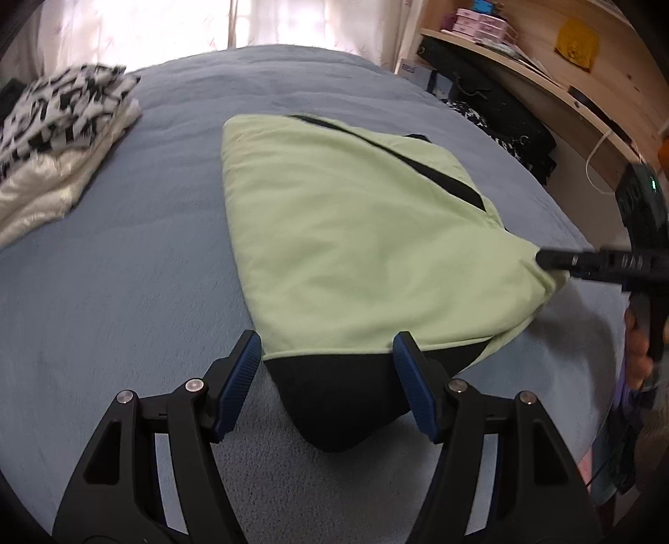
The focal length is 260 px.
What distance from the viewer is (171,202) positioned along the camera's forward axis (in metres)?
0.247

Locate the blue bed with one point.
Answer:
[105, 272]

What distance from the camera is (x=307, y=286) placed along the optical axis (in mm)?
161

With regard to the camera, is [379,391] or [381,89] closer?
[379,391]

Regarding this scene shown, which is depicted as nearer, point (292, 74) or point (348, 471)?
point (348, 471)

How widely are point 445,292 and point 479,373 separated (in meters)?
0.081

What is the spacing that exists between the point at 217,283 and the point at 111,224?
0.170m

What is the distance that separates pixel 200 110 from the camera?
0.400 m

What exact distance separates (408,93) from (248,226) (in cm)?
74.0

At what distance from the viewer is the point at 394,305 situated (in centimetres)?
16.5

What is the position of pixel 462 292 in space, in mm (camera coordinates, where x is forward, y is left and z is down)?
(182, -102, 20)

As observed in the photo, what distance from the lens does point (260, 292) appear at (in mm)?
157

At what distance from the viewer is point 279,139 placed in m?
0.238

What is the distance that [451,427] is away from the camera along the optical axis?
2.37 inches

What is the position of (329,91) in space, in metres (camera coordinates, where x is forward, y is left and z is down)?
(0.526, 0.004, -0.426)

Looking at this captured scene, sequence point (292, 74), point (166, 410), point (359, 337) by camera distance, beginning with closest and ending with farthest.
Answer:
point (166, 410) → point (359, 337) → point (292, 74)

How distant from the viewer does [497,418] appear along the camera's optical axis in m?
0.060

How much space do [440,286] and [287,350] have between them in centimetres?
12.0
